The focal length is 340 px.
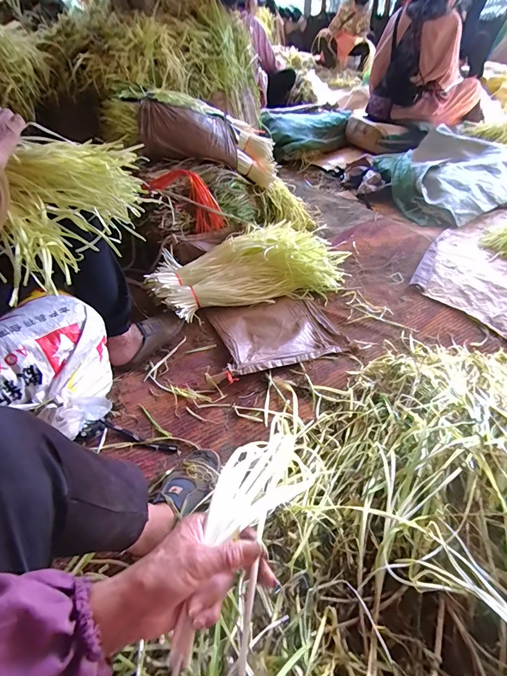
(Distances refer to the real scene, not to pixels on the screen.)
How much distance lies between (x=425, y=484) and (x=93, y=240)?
0.811 m

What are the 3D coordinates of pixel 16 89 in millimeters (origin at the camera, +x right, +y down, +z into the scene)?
(-794, -829, 1151)

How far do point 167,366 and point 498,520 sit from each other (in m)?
0.763

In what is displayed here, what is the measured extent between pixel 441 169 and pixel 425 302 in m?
0.926

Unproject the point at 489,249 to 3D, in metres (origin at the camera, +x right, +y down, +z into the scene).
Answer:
(0.904, -0.337, 1.318)

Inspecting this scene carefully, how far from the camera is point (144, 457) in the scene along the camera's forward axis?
0.732m

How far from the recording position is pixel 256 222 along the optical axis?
1.319 metres

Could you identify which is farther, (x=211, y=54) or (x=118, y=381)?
(x=211, y=54)

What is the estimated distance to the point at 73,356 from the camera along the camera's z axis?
71.6 centimetres

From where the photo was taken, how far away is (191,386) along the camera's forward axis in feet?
2.909

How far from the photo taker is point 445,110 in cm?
209.7

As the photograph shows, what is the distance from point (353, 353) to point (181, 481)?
1.858ft

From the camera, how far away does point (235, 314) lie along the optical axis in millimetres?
1074

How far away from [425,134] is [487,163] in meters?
0.463

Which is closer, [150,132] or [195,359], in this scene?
[195,359]

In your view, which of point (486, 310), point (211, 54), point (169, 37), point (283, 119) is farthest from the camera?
point (283, 119)

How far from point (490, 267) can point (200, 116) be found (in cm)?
115.1

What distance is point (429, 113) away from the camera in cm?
205.1

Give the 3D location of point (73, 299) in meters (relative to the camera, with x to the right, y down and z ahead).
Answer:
(-0.409, -0.087, 0.781)

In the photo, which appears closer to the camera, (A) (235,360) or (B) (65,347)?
(B) (65,347)

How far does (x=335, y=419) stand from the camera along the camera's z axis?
78.8 cm

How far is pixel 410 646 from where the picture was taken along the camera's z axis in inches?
18.58

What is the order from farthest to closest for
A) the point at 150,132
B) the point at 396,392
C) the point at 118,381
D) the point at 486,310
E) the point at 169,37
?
the point at 169,37 > the point at 150,132 > the point at 486,310 > the point at 118,381 > the point at 396,392
